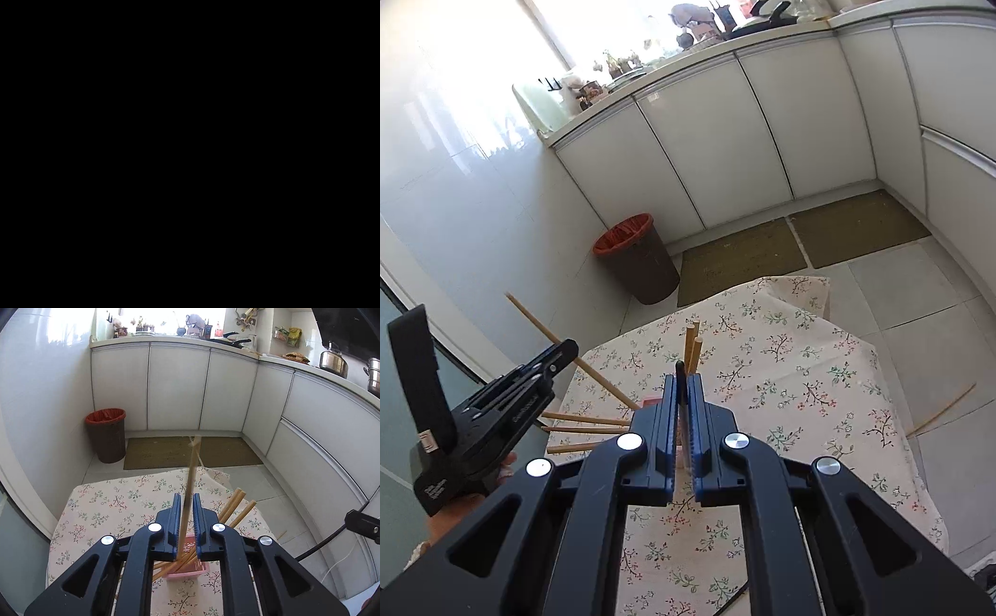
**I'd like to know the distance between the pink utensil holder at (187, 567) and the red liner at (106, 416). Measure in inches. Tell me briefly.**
Roughly 39.2 inches.

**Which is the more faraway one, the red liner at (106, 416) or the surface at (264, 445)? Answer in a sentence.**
That would be the surface at (264, 445).

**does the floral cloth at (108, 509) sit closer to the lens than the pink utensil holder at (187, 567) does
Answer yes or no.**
no

